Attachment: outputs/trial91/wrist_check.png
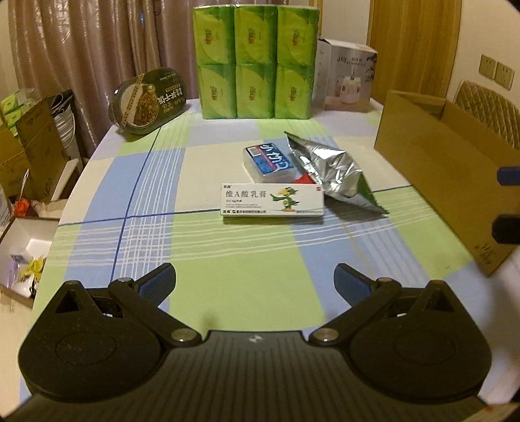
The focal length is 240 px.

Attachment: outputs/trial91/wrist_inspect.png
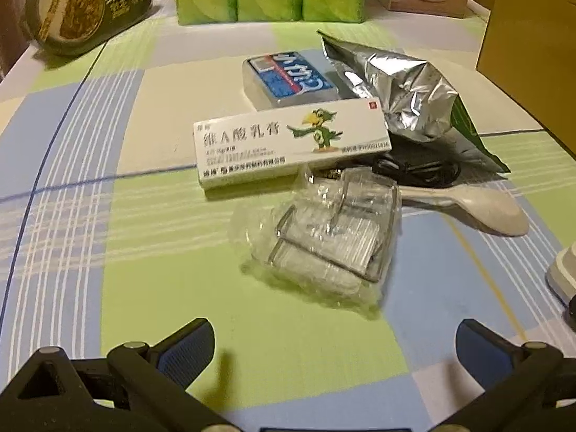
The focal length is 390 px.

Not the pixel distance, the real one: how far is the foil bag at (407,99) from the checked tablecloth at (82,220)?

24.0 cm

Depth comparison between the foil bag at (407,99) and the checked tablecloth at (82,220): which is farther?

the foil bag

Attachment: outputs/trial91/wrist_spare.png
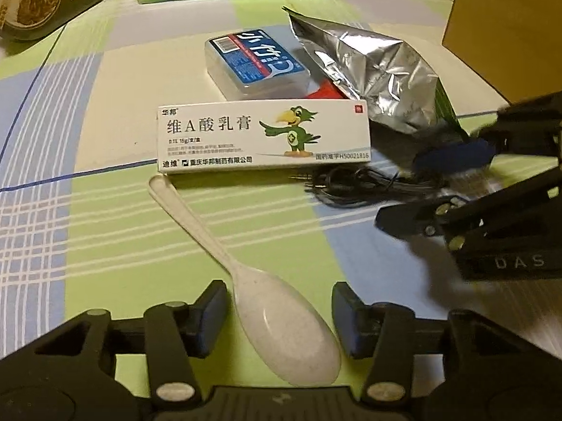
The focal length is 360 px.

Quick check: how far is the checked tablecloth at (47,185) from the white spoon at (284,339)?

17.8 cm

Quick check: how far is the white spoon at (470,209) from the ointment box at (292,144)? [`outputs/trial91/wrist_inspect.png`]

11.7 cm

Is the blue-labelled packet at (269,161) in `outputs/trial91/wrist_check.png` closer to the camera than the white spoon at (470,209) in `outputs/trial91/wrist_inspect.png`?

nope

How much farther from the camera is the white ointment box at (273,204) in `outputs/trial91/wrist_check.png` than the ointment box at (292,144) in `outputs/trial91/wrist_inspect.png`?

4.5 cm

